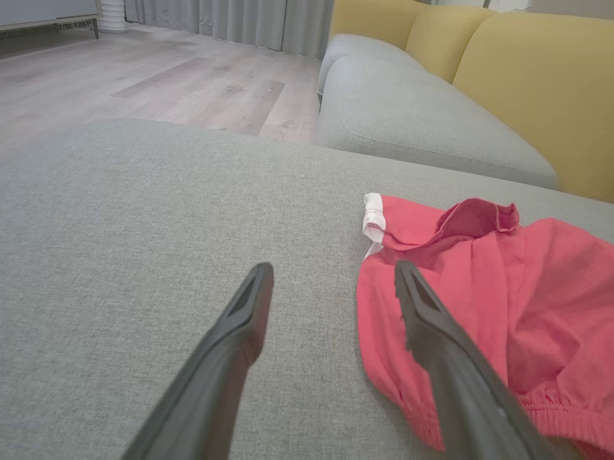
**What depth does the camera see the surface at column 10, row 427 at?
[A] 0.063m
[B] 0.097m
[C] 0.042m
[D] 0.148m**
[D]

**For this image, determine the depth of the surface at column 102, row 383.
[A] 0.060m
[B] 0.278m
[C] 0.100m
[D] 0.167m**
[D]

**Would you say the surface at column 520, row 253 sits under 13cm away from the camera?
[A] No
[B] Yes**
[A]

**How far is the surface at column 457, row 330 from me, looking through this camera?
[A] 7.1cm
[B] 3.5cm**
[A]

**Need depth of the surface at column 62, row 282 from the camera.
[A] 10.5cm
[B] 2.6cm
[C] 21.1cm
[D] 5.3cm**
[C]

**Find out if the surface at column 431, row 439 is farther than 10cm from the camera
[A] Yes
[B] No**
[A]

